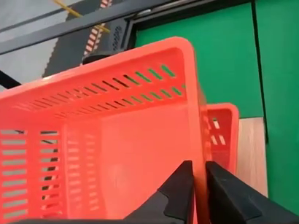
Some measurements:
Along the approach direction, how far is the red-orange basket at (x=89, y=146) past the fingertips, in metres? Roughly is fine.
0.09 m

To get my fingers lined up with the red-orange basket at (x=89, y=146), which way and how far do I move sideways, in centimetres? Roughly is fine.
left by 9 cm

